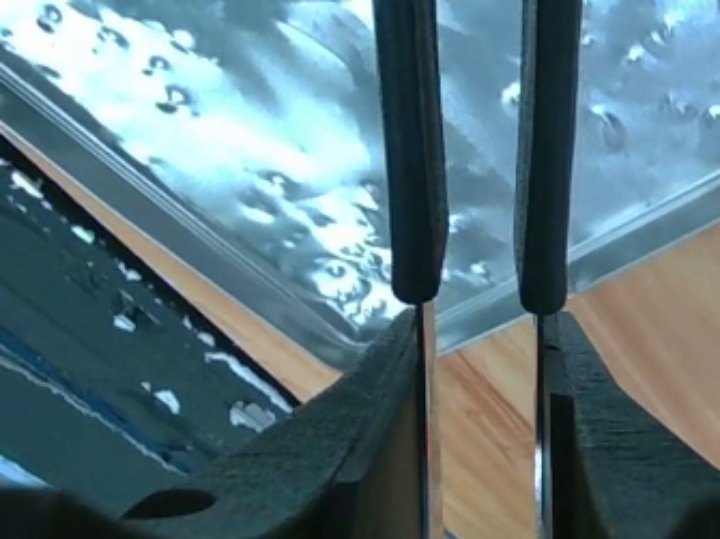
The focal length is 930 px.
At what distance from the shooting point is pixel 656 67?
23.5cm

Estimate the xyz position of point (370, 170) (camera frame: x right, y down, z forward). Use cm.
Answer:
(0.4, -2.9, 27.3)

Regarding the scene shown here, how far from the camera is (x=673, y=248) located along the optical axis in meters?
0.287

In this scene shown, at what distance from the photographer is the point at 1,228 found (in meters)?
0.312

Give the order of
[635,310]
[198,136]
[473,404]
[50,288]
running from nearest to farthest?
[198,136]
[635,310]
[50,288]
[473,404]

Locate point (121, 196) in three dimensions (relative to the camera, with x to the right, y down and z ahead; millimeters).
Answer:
(-69, -22, 291)

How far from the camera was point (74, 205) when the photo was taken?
301 millimetres

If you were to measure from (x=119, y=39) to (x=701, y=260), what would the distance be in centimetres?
18.5

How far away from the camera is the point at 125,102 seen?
265 mm

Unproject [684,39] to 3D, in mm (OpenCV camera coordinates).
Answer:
(85, -60, 228)

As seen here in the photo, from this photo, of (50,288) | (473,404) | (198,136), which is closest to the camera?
(198,136)

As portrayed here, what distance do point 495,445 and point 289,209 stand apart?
144mm

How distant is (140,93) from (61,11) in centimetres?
2.9

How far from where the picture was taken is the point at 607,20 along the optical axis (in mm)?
227

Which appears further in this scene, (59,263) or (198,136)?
(59,263)

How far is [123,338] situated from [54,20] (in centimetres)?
13.1

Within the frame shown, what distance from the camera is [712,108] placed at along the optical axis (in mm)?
241

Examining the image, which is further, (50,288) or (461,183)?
(50,288)

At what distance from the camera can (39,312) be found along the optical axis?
0.339 metres

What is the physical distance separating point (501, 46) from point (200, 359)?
17.1 cm

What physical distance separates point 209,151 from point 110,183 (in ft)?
0.111

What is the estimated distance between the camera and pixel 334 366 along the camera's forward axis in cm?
32.9

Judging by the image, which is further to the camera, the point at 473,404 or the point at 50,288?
the point at 473,404
